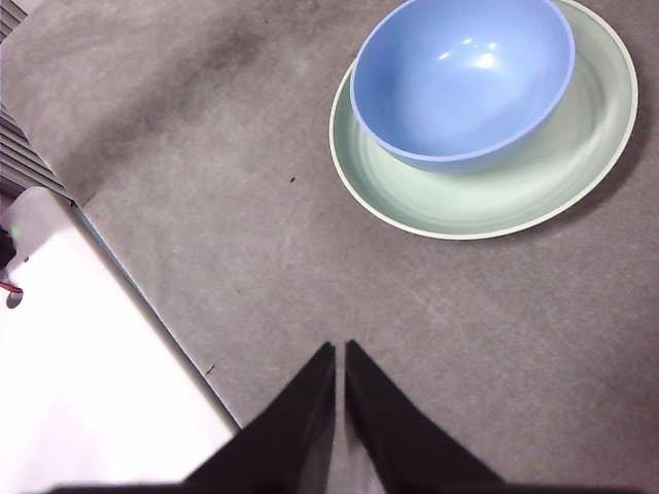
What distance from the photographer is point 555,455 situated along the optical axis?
0.25 metres

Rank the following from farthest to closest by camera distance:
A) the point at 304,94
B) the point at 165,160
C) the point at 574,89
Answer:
the point at 165,160 → the point at 304,94 → the point at 574,89

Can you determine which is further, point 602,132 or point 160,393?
point 160,393

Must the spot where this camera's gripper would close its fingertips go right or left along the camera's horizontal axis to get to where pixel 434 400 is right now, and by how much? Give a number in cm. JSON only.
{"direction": "right", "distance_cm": 5.7}

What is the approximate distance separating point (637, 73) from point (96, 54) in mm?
528

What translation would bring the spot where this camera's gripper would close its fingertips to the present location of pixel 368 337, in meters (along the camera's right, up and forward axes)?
(0.019, -0.031, 0.185)

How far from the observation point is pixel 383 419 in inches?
3.24

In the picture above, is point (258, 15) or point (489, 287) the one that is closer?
point (489, 287)

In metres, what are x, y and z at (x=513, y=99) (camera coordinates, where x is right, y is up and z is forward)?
(0.123, 0.103, 0.327)

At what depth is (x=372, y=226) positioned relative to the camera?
338mm

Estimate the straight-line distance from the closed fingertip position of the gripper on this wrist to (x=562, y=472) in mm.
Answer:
194

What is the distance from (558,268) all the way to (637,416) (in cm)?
8.9

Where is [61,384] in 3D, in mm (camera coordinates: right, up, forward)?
(-222, -112, 374)

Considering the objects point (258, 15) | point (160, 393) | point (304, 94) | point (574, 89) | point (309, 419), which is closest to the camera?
point (309, 419)

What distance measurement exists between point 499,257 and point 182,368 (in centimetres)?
23.8

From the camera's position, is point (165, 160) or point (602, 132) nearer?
point (602, 132)

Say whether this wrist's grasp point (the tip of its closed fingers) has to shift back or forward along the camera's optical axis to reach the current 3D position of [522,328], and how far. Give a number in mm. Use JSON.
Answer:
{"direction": "forward", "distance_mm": 155}

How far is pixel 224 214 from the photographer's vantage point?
1.258 feet

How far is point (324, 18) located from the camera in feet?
1.40

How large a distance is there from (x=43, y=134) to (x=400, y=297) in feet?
1.43

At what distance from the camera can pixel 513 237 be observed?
11.82 inches

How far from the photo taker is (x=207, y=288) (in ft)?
1.19

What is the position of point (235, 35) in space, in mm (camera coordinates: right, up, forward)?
(-101, 207, 458)

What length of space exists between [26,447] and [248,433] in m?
0.39

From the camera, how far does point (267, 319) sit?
13.27 inches

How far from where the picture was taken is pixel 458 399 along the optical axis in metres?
0.28

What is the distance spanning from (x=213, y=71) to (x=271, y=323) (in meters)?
0.26
